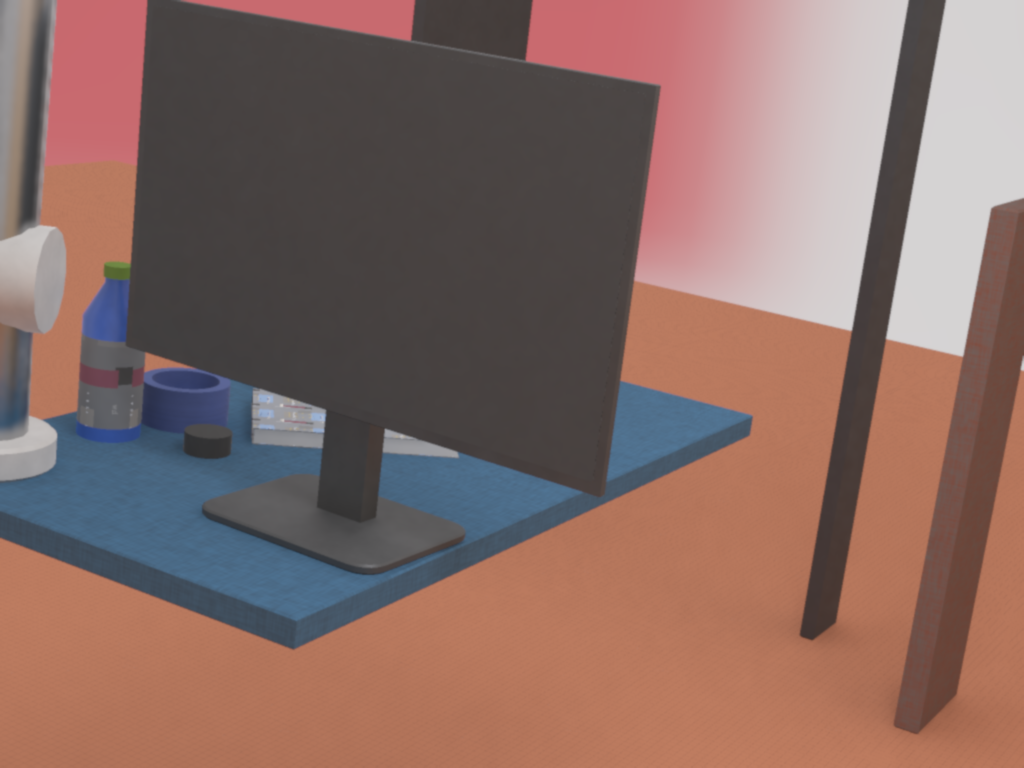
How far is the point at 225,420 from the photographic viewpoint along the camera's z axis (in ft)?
6.596

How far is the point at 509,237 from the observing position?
157.5 centimetres

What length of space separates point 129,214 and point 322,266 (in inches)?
217.07

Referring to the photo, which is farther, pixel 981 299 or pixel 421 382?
pixel 981 299

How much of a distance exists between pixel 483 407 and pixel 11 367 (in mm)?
485

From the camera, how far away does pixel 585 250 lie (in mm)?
1534

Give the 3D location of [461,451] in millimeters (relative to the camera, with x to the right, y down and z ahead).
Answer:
(-46, 62, 1641)

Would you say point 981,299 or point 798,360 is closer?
point 981,299

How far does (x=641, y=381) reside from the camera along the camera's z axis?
5.436 metres

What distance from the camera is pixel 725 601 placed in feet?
12.276

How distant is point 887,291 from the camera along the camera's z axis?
3.468m

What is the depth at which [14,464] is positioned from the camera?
1.752m

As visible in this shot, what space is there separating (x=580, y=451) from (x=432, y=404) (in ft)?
0.532

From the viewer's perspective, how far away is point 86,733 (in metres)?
2.853

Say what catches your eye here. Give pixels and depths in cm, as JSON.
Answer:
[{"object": "bottle", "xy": [109, 365], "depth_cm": 188.9}, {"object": "monitor", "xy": [387, 256], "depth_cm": 165.4}]

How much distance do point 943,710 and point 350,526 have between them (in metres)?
1.934

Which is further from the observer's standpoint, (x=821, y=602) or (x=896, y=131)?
(x=821, y=602)

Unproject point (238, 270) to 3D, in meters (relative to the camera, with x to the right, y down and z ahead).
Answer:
(-0.269, -0.112, 1.759)
